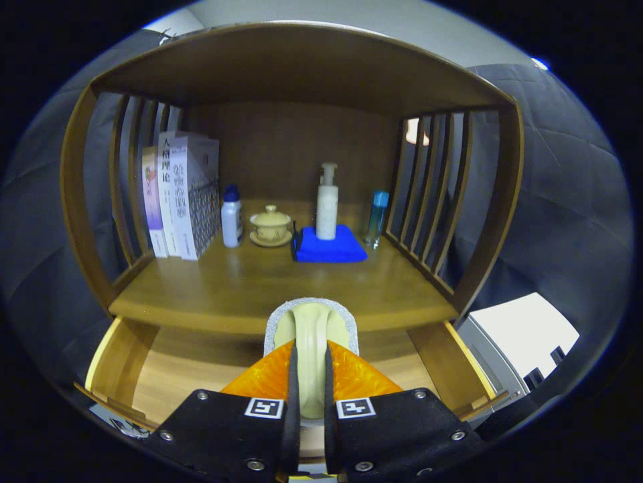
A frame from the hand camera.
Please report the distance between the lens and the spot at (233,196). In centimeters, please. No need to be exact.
Approximately 38 centimeters.
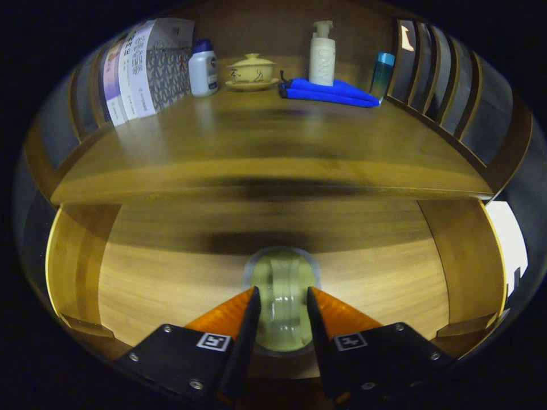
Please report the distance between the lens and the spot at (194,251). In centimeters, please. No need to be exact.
Approximately 19 centimeters.
